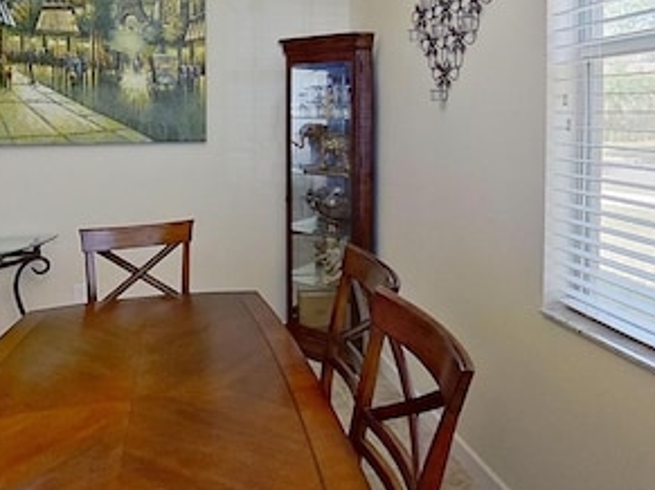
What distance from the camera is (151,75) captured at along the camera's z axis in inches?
147

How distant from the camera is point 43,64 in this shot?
355 cm

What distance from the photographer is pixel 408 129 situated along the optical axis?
3.21m

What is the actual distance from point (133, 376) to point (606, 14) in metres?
1.52

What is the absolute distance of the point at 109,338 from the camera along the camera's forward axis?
189 centimetres

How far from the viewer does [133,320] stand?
2.05 meters

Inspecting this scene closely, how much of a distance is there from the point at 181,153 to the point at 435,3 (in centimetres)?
169

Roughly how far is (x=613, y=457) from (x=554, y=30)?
1.20m

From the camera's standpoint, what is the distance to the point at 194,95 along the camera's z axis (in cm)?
381

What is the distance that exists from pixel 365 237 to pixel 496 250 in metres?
1.22

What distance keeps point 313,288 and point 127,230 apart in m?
1.64

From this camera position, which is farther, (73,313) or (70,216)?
(70,216)

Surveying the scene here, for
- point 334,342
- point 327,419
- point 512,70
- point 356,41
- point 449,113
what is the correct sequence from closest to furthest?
point 327,419
point 334,342
point 512,70
point 449,113
point 356,41

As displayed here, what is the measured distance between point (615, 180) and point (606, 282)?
11.1 inches

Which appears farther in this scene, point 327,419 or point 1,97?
point 1,97

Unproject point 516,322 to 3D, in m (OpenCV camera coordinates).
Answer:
(0.61, 0.25, 2.30)

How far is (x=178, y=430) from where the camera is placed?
52.8 inches

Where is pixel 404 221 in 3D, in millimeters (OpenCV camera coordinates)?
(361, -115, 3320)

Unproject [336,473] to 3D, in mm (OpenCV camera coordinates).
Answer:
(15, 376, 1187)

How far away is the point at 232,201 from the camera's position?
3.97 meters

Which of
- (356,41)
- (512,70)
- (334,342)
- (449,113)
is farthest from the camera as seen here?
(356,41)

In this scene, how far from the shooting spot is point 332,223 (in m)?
3.83
